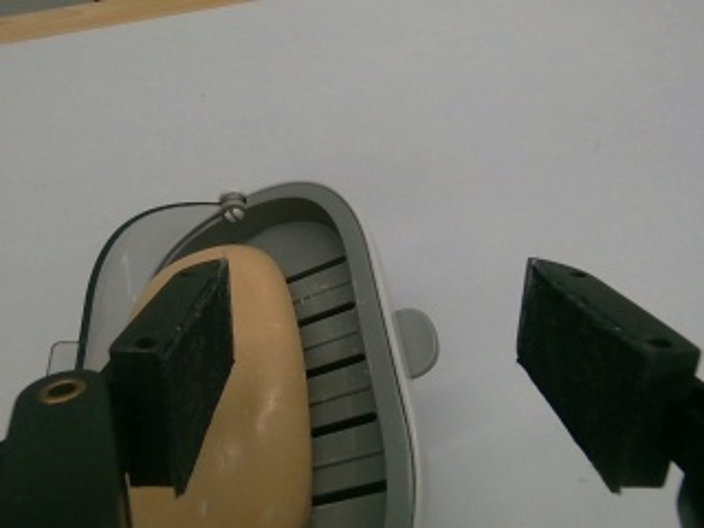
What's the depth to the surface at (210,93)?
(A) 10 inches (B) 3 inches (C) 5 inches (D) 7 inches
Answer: A
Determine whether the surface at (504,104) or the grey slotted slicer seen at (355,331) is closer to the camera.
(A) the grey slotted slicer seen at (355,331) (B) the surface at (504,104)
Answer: A
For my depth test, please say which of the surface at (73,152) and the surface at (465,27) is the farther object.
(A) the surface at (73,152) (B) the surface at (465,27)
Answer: B
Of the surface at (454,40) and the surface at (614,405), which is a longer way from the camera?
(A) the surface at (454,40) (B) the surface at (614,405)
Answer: A
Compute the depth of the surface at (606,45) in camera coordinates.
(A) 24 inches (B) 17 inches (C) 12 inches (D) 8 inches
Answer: C
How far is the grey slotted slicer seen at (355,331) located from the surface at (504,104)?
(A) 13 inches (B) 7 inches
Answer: B
